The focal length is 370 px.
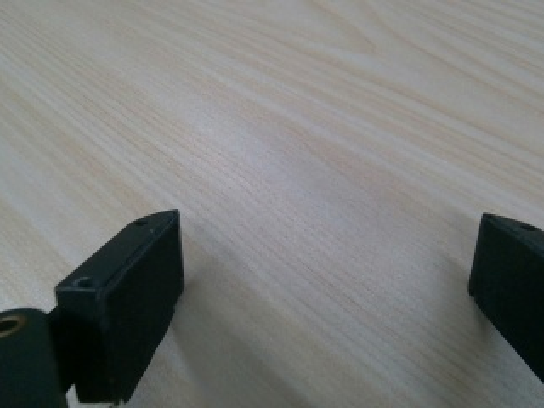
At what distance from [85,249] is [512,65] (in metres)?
0.168

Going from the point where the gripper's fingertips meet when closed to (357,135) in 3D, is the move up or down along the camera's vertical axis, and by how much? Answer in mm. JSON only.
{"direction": "up", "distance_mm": 33}

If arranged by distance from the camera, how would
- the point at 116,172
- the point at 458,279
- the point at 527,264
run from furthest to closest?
the point at 116,172 → the point at 458,279 → the point at 527,264

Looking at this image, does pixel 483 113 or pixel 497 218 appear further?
pixel 483 113

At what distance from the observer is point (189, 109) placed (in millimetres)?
137

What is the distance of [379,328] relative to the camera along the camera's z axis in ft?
0.319

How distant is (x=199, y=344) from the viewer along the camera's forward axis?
0.098 metres

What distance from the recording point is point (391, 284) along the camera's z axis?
103 millimetres

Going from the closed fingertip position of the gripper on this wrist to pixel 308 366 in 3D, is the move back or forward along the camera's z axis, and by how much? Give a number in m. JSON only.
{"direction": "back", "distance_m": 0.018}

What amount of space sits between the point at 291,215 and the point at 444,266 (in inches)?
1.86

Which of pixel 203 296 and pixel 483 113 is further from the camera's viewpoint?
pixel 483 113

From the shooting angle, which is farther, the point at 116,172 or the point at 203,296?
the point at 116,172

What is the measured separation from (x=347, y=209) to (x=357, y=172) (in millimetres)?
15

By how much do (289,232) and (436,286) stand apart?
0.045 metres

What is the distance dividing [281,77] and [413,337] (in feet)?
0.336

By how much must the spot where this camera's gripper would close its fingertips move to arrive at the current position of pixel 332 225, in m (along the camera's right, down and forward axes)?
(0.004, -0.002, 0.001)

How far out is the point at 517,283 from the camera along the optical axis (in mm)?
72

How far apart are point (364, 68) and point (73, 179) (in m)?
0.113

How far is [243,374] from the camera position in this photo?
0.308ft

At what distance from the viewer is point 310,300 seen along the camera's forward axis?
0.102 metres

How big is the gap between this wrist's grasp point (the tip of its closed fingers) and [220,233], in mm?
30

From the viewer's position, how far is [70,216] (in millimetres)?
118

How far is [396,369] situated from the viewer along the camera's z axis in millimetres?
92

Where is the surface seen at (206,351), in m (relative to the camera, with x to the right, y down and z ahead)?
(-0.017, 0.039, 0.097)

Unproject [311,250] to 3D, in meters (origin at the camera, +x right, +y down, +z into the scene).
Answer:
(0.012, 0.014, 0.109)

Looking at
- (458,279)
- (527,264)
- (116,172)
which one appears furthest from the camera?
(116,172)

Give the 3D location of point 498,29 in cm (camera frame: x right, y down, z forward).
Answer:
(9.6, -7.4, 15.1)
